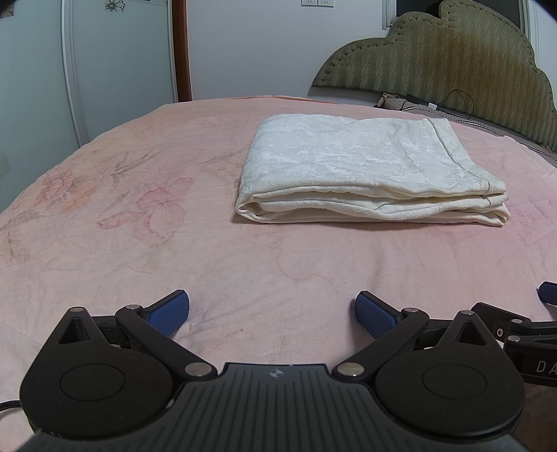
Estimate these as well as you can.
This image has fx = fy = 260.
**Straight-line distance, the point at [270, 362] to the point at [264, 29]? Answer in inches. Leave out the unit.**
58.4

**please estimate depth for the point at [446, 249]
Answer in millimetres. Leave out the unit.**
175

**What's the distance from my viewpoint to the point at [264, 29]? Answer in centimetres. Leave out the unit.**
106.2

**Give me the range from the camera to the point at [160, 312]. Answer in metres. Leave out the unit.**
0.103

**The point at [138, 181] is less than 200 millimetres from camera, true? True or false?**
False.

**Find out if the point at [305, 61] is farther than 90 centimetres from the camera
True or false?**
True.

